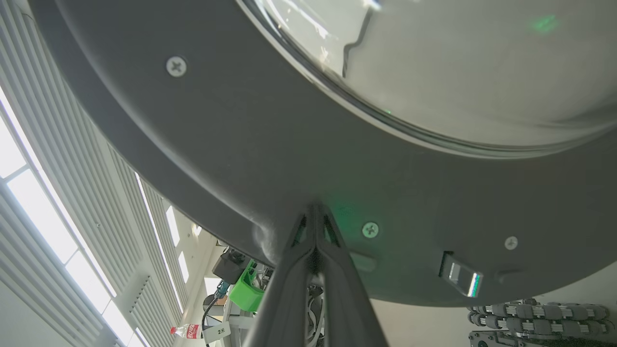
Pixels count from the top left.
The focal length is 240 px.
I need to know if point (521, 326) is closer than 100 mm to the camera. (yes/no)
no
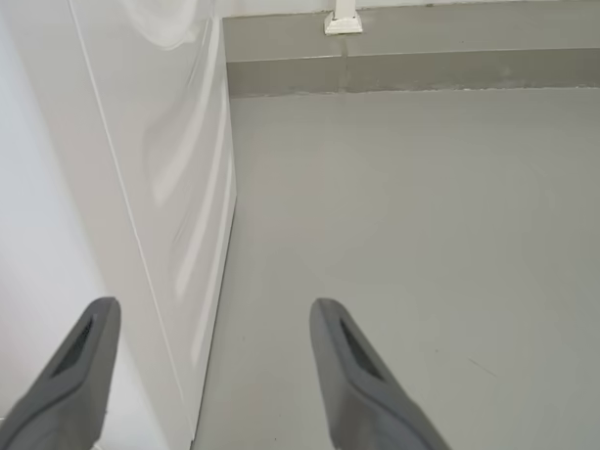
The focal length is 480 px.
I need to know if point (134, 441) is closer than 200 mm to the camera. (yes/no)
no
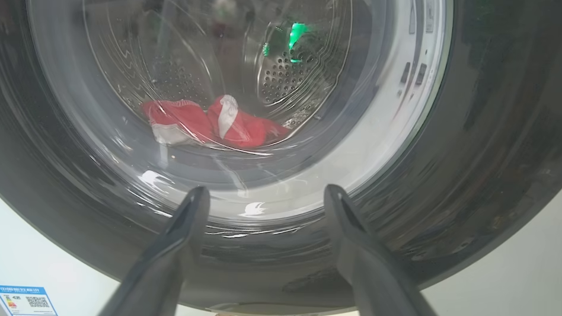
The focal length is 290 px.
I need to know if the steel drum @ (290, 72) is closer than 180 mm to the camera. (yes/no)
no
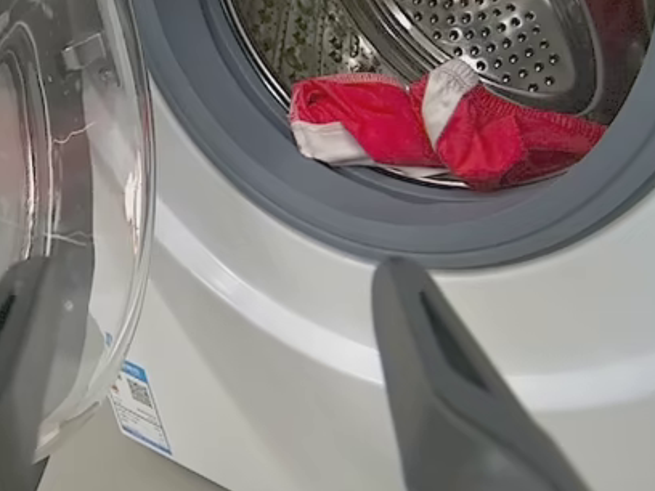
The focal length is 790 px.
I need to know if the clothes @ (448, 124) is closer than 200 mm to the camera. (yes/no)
no
